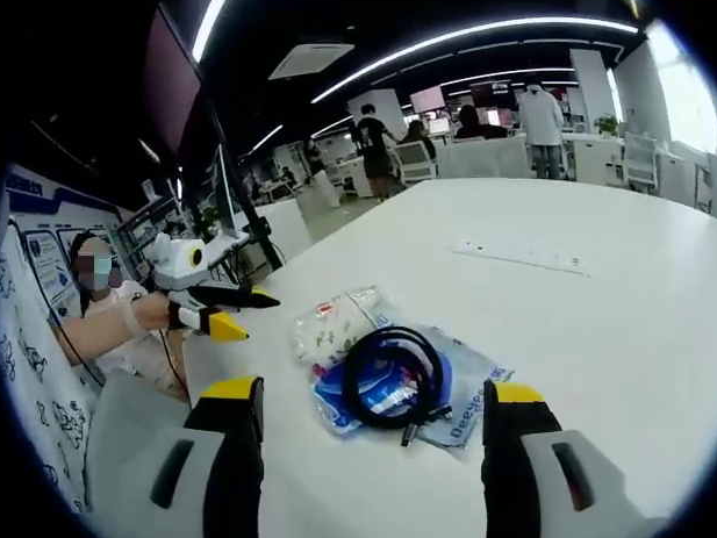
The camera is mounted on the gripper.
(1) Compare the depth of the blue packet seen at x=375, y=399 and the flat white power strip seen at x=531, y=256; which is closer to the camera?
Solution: the blue packet
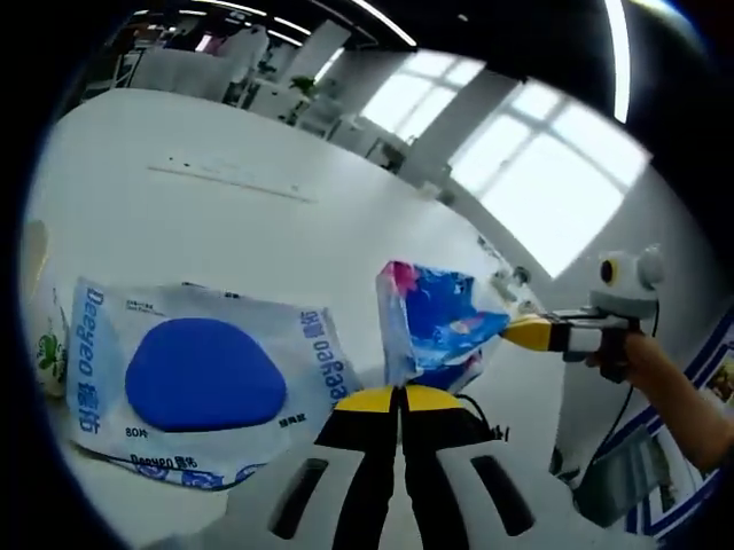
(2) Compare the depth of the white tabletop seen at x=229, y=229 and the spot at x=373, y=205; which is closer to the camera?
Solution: the white tabletop seen at x=229, y=229
